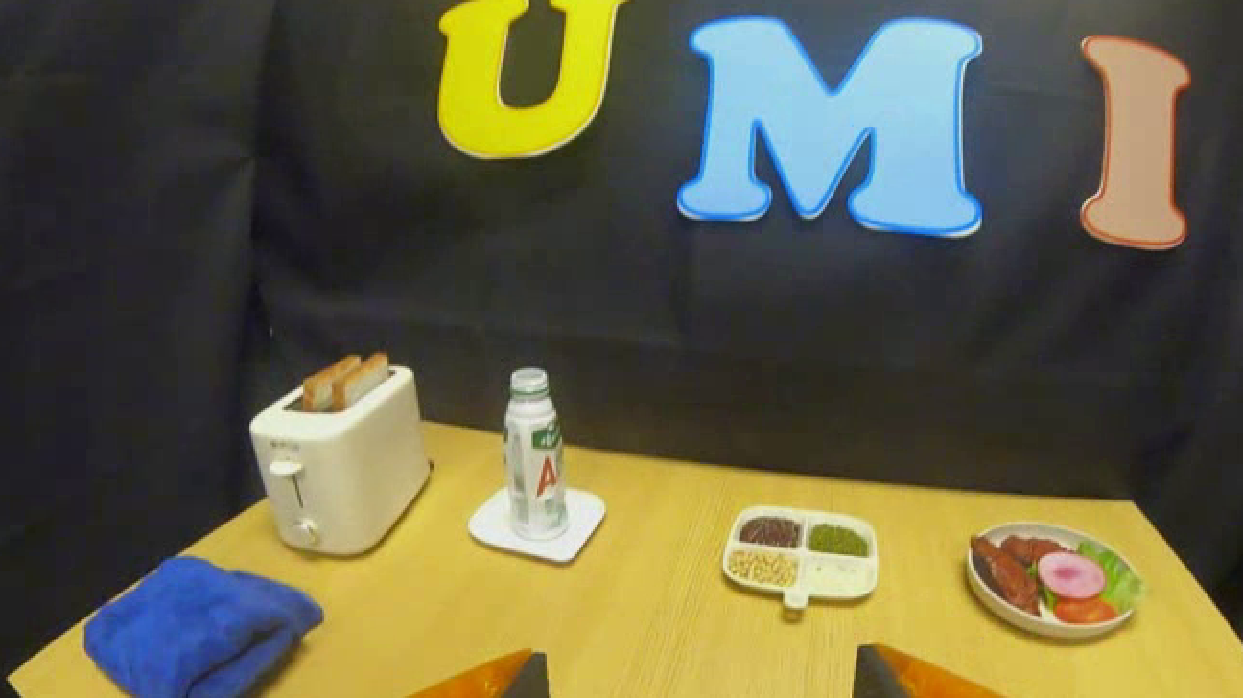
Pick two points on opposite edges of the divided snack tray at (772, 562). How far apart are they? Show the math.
Physical span ≈ 16.0 cm
Edges: (724, 549), (876, 571)
Span in pixels = √((876 - 724)² + (571 - 549)²) = 154 px
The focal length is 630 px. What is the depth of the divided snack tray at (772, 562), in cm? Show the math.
Distance from the camera = focal length × physical span / span in pixels = 630 × 16.0 / 154 = 65.5 cm
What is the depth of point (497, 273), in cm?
81.6
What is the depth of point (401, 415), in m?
0.680
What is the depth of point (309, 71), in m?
0.756
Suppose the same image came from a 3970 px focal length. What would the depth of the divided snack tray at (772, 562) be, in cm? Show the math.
Distance from the camera = focal length × physical span / span in pixels = 3970 × 16.0 / 154 = 412.5 cm
